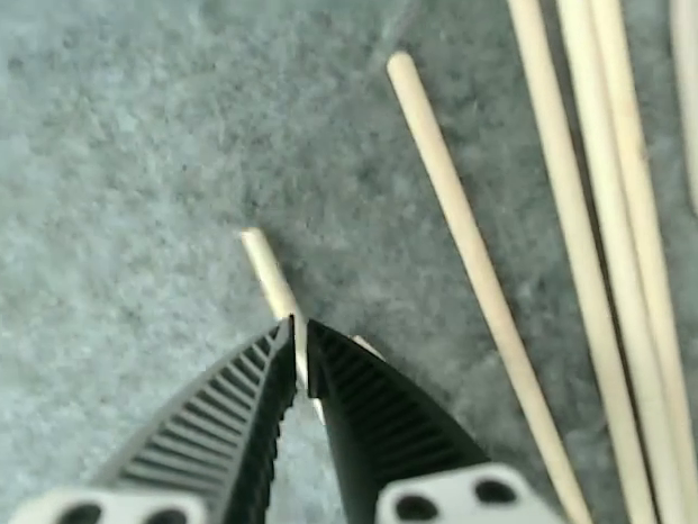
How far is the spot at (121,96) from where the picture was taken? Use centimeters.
13.3
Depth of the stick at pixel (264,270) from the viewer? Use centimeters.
13.8
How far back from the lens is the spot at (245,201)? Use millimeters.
140
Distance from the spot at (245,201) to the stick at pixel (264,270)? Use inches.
0.8
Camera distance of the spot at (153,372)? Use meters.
0.151
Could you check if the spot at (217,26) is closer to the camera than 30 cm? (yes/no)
Yes.
